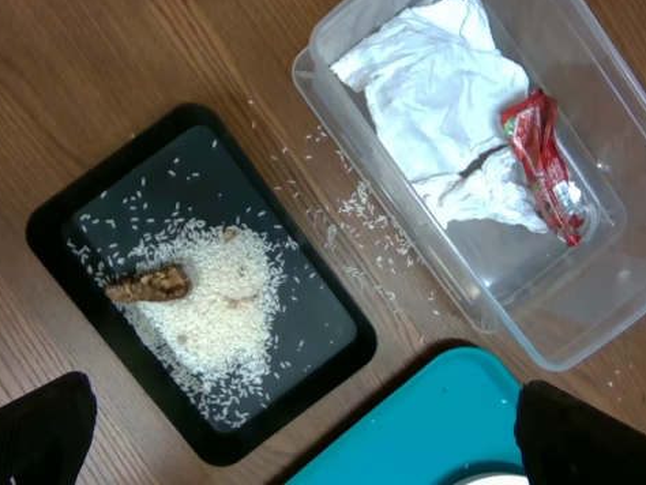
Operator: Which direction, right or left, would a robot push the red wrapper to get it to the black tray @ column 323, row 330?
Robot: left
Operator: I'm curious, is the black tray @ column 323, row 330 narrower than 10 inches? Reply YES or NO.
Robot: YES.
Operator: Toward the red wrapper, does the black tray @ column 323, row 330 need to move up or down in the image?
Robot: up
